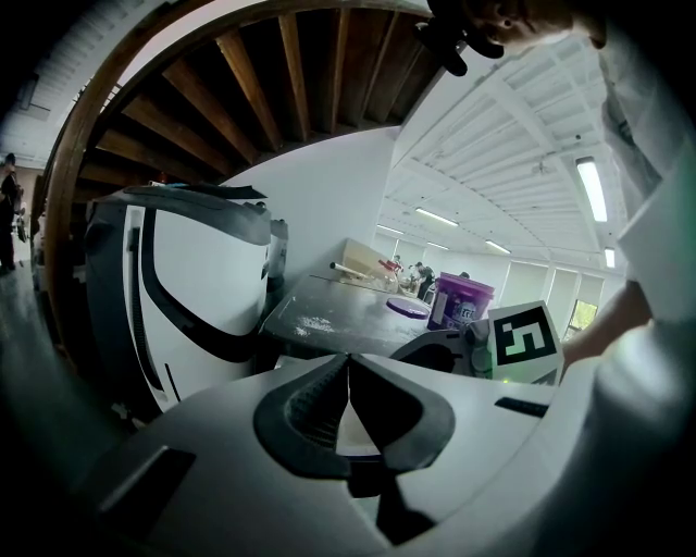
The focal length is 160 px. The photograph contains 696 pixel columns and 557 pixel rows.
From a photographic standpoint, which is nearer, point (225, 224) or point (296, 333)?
point (296, 333)

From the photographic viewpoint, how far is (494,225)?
306.9 cm

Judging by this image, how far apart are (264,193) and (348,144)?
95.9 cm

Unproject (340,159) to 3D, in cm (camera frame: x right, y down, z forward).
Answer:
(-4.9, -113.2, 142.7)

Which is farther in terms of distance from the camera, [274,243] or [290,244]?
[290,244]

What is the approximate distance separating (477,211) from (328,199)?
129.90 inches

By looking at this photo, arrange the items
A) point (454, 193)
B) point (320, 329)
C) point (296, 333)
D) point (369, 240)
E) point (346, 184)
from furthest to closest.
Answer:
point (454, 193), point (369, 240), point (346, 184), point (320, 329), point (296, 333)

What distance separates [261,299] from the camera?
1.916 ft

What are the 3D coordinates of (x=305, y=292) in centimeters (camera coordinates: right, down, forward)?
(-12.3, 5.3, 48.5)

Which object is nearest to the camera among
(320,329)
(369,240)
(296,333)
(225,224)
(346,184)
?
(296,333)

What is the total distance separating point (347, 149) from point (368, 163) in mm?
252

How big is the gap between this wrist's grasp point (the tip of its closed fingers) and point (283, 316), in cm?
23.5

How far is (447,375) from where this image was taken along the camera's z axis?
65 millimetres

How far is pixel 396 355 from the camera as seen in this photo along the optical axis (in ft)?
0.635

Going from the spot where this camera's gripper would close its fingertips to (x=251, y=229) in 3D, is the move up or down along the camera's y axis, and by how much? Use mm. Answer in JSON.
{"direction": "up", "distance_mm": 183}

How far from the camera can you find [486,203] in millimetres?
2408

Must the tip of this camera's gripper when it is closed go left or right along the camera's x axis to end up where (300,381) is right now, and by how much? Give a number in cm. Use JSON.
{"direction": "left", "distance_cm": 3.0}

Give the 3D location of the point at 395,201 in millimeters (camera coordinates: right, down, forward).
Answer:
(1282, -1892, 3988)

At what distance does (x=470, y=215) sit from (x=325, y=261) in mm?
3670

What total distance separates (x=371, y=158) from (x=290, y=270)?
4.674ft

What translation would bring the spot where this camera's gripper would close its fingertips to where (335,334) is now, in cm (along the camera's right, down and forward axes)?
(-2.7, 5.6, 17.9)

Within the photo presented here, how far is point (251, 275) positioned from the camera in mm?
461

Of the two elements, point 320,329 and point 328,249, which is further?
point 328,249

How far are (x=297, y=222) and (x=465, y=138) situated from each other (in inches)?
83.23

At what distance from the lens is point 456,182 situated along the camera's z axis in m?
2.235

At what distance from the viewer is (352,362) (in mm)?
99

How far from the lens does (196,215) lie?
0.975ft
